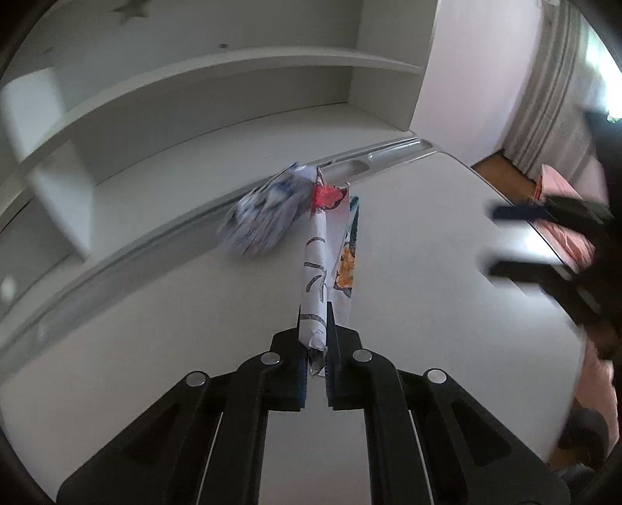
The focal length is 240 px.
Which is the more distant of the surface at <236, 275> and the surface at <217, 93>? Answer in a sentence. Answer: That's the surface at <217, 93>.
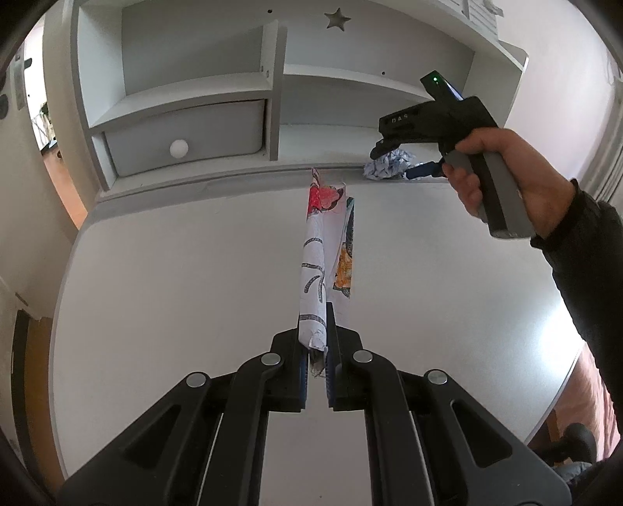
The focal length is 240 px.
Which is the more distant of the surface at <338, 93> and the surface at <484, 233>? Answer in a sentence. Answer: That's the surface at <338, 93>.
